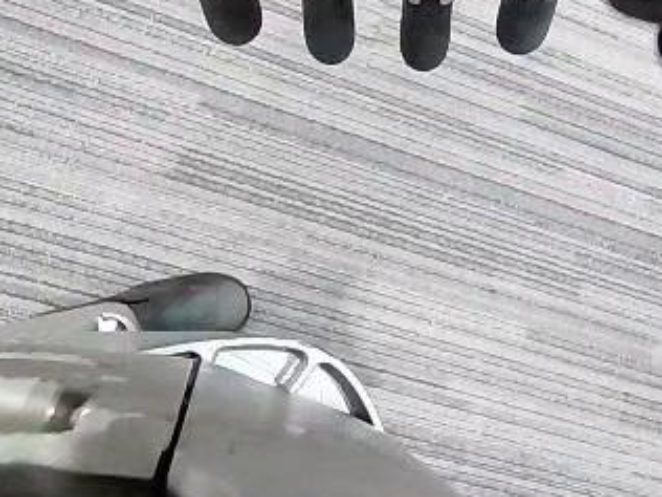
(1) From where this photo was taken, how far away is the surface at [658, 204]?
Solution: Around 665 millimeters.
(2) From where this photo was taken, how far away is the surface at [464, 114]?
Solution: Around 636 millimeters.
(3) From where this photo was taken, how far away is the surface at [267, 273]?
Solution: Around 594 millimeters.
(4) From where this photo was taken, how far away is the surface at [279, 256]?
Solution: Around 597 millimeters.
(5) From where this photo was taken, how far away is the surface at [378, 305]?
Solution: Around 608 millimeters.
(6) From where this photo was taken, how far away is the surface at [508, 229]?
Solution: Around 634 millimeters.
